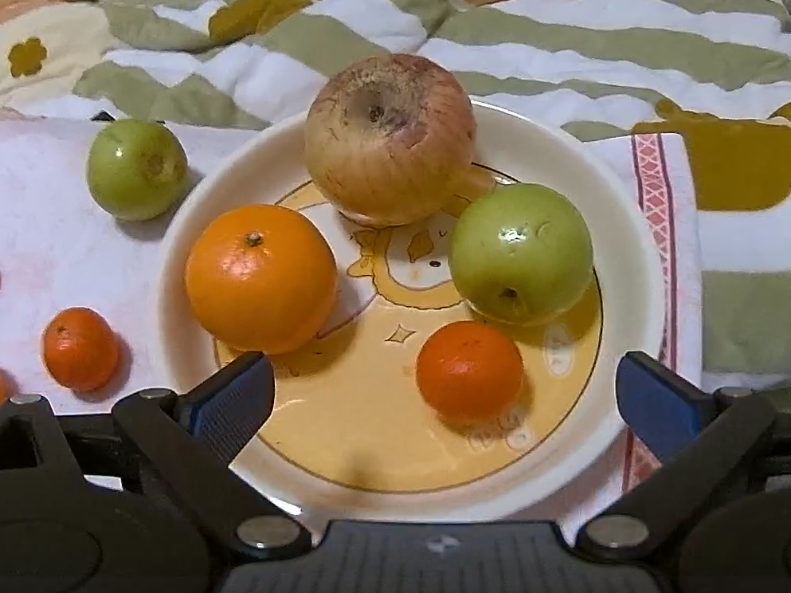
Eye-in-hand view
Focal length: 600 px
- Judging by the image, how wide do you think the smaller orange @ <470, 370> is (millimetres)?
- 37 mm
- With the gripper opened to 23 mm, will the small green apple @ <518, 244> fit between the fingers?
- No
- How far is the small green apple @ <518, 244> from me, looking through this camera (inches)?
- 8.2 in
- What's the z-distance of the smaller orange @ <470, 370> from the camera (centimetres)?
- 19.3 cm
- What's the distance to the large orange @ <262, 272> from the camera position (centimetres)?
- 20.2 cm
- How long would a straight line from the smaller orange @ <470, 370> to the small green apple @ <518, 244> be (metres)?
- 0.047 m
